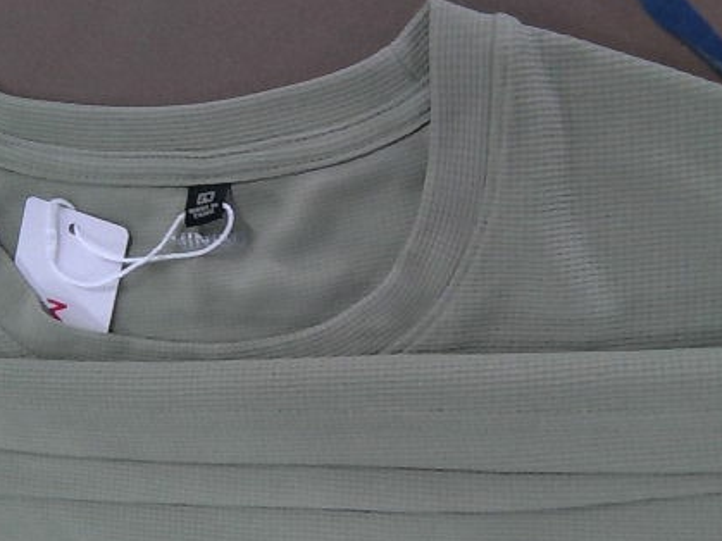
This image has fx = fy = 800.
distance camera point <197, 376>

27.3 centimeters

i need the depth for point <721, 481>

24.7 centimeters

what is distance of point <597, 474> to the camera

25.4 centimeters

how about point <49, 159>, is it farther than 10 centimeters from the camera

yes

Between point <316, 9> and point <49, 159>, what's the distance?

10.4 centimeters

Depth of point <316, 9> from the viewer?

25.1 centimeters

